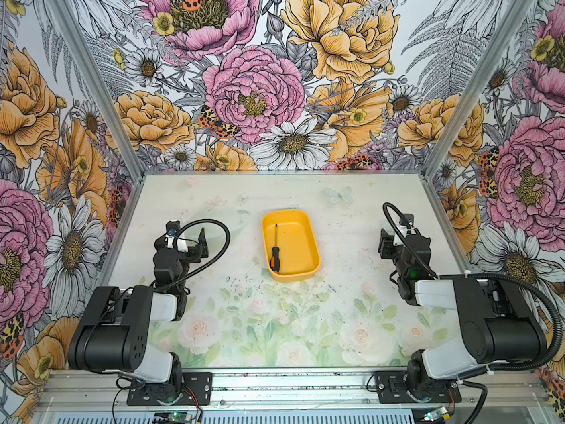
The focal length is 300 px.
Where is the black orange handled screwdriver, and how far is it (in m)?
(275, 265), 0.945 m
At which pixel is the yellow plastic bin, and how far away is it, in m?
(292, 231), 1.056 m
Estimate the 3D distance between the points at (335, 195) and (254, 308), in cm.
52.8
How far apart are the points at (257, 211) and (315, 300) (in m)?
0.383
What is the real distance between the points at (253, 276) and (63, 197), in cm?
57.9
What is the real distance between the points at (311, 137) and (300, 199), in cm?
23.8
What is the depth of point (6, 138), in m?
0.650
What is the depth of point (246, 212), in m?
1.116
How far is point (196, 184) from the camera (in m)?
1.198
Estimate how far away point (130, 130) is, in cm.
112.0
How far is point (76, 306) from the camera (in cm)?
88.1
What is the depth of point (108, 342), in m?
0.445
